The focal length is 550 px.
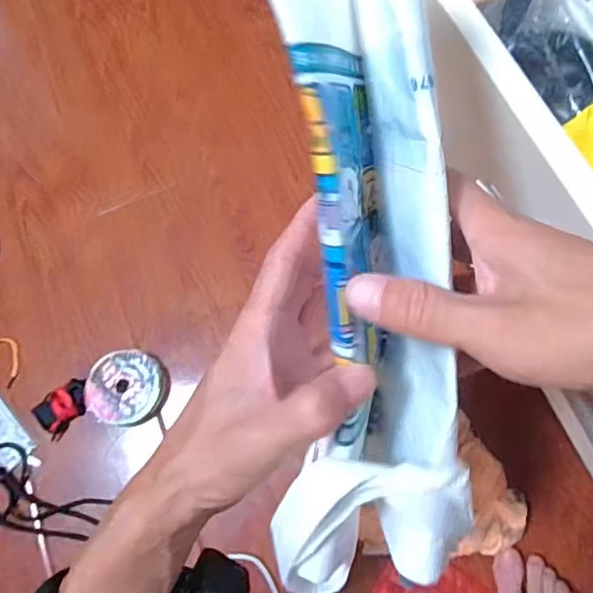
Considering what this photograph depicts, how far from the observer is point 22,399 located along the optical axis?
678 millimetres

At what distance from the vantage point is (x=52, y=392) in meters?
0.66

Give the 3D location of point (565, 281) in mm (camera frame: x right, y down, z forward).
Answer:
(97, -6, 187)

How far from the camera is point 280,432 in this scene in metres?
0.24

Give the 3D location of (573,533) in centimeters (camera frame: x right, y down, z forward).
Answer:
(29.4, 24.3, 58.1)

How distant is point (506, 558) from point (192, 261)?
47.7 cm

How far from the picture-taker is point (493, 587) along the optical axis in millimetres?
575

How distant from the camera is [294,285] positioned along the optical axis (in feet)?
0.97

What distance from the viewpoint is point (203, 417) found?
0.27 m

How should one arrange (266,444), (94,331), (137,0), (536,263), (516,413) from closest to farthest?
(536,263) < (266,444) < (516,413) < (94,331) < (137,0)

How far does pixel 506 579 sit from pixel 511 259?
0.48 metres

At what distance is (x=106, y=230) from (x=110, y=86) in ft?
0.70

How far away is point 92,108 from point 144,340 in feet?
1.10

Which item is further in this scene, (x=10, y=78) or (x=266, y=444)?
(x=10, y=78)

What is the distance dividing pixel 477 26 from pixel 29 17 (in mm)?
756

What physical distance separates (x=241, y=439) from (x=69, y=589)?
0.11 m

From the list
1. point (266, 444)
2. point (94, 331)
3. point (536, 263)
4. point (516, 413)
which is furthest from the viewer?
point (94, 331)

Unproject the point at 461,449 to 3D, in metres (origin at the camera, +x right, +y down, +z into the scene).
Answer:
(0.177, 0.155, 0.584)

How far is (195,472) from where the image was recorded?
26.3 centimetres

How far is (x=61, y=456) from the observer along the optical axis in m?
0.67

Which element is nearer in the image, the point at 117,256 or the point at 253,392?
the point at 253,392

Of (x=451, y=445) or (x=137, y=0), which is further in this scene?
(x=137, y=0)

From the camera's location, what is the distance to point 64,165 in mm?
754
